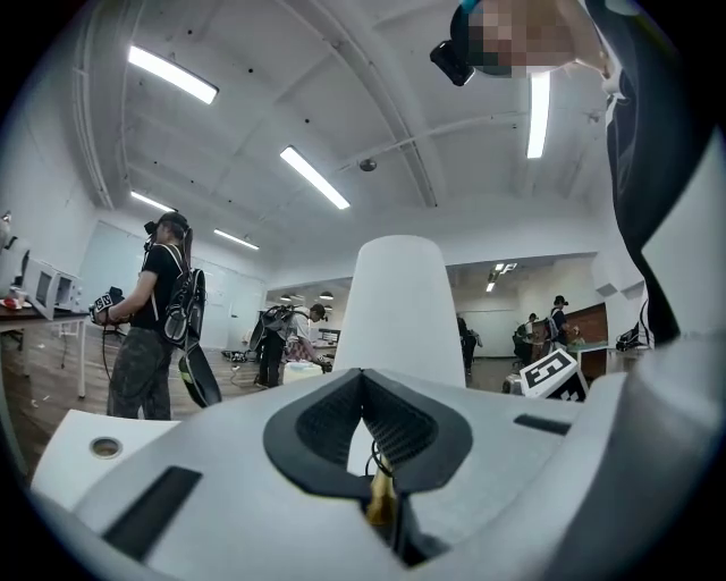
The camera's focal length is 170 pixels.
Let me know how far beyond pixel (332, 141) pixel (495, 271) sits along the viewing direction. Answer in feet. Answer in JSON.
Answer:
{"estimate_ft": 6.6}
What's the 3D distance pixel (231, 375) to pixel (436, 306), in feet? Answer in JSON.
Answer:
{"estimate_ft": 11.7}
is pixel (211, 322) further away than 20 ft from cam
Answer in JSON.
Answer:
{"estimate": false}
